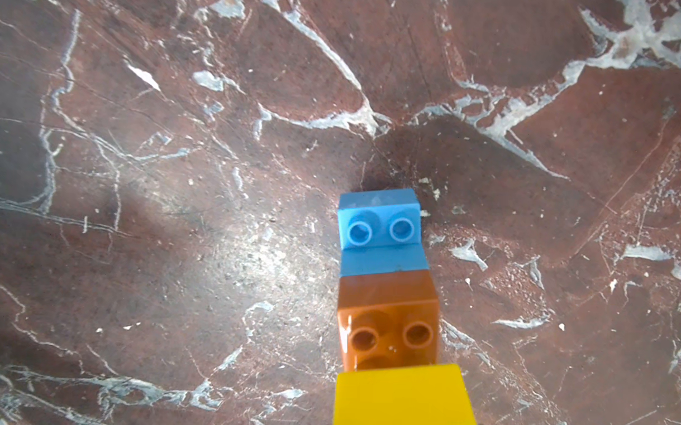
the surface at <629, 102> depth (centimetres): 17.7
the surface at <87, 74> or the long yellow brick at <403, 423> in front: long yellow brick at <403, 423>
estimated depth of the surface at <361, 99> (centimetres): 18.7
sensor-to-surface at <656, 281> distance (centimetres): 21.0
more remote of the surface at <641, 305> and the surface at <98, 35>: surface at <641, 305>
